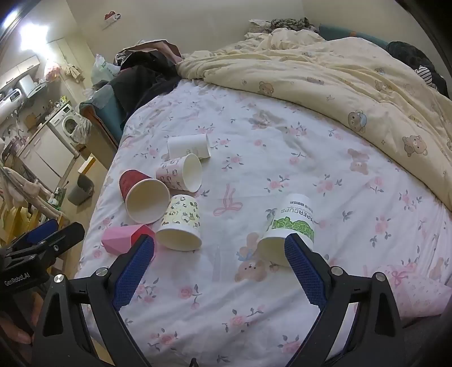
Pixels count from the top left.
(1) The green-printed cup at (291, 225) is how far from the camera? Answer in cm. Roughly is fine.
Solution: The green-printed cup at (291, 225) sits about 18 centimetres away.
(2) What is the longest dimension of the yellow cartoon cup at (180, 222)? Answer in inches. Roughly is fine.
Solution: Roughly 3 inches at its longest.
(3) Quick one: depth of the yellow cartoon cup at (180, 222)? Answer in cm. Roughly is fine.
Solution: It's 23 centimetres away.
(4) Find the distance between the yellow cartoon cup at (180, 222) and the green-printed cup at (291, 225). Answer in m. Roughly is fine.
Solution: Straight line: 0.14 metres.
